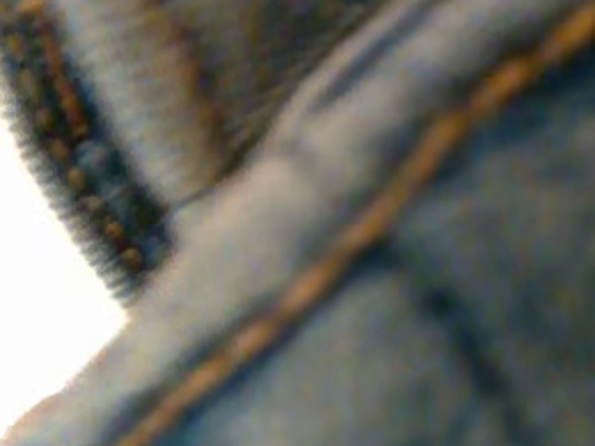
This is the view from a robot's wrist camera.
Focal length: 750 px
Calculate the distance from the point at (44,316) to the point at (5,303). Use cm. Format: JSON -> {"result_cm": 0.5}
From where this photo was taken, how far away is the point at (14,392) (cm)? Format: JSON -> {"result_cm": 11.2}
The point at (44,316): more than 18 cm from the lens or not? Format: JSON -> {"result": false}
